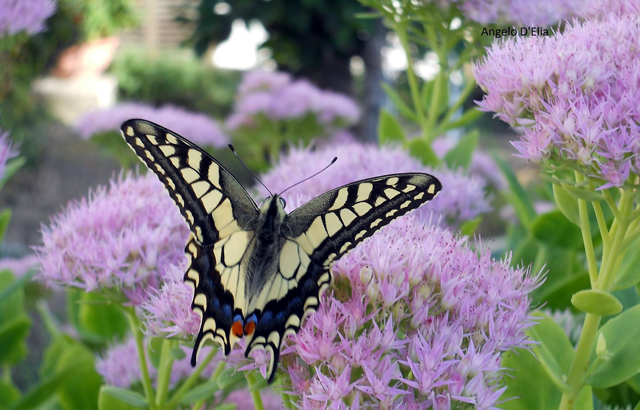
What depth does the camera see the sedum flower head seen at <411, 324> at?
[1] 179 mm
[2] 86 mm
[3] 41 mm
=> 1
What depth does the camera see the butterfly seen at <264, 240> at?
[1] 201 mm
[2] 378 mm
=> 1
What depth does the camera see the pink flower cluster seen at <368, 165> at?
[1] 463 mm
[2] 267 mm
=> 2
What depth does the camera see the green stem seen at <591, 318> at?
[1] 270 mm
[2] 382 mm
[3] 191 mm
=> 3
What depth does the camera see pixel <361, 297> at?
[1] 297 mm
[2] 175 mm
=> 2
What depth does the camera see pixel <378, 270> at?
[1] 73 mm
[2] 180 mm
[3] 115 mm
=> 2
